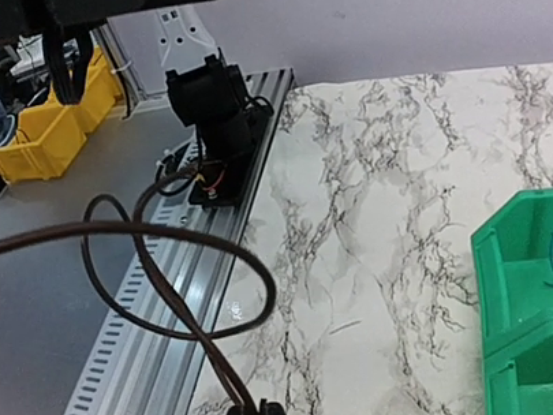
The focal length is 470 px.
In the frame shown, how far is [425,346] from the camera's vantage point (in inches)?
14.08

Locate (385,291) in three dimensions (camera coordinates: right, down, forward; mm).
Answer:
(97, 75, 407)

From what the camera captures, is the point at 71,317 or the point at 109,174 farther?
the point at 109,174

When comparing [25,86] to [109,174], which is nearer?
[109,174]

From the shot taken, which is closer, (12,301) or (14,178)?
(12,301)

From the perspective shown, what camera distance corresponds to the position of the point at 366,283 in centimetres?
42.0

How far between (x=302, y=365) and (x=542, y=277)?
221mm

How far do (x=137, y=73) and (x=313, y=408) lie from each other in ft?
2.20

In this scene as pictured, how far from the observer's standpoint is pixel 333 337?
0.39m

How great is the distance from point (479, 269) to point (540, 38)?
0.48m

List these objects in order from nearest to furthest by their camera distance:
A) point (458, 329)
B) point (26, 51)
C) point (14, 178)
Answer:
point (458, 329), point (14, 178), point (26, 51)

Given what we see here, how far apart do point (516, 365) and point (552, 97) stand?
405 mm

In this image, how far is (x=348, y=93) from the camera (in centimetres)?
66.0

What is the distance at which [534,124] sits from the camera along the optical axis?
1.665 ft

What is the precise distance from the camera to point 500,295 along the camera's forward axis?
0.32 metres

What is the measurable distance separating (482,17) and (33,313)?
2.445 feet

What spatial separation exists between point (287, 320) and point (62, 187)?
0.47m

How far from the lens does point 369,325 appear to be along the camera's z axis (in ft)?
1.27

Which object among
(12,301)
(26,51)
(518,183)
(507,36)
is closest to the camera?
(518,183)

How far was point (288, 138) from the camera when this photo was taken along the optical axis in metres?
0.61

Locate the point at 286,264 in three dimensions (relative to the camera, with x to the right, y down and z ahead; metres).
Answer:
(0.009, 0.056, 0.461)

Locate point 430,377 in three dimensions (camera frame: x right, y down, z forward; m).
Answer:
(0.120, 0.131, 0.336)

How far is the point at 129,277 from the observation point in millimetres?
505
